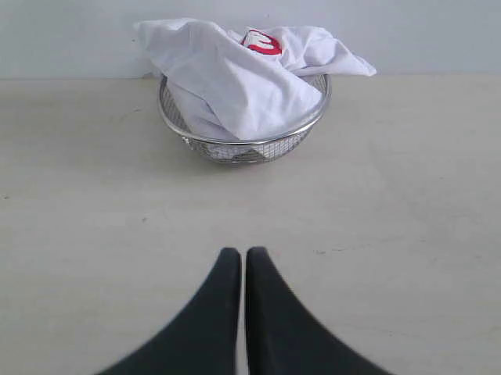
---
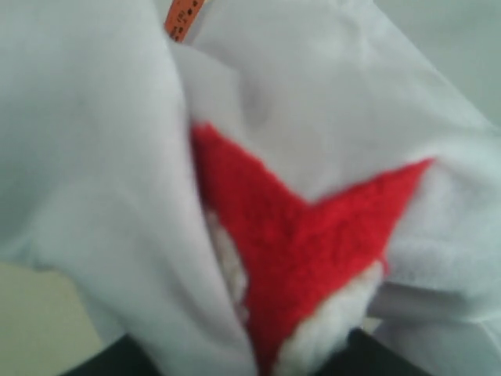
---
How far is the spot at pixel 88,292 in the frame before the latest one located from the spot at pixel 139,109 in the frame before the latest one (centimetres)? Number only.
32.7
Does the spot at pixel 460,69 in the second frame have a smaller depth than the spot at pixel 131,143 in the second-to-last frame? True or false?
True
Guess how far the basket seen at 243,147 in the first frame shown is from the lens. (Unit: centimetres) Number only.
38.5
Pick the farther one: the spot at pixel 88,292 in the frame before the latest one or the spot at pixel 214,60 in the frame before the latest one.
spot at pixel 214,60 in the frame before the latest one
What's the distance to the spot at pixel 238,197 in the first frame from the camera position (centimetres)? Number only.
40.5
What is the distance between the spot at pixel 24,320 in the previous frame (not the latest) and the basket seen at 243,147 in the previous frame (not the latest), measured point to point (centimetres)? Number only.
23.3
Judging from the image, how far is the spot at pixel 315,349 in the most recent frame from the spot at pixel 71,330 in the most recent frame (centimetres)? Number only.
45.9
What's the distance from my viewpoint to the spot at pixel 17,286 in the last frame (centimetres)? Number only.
46.7
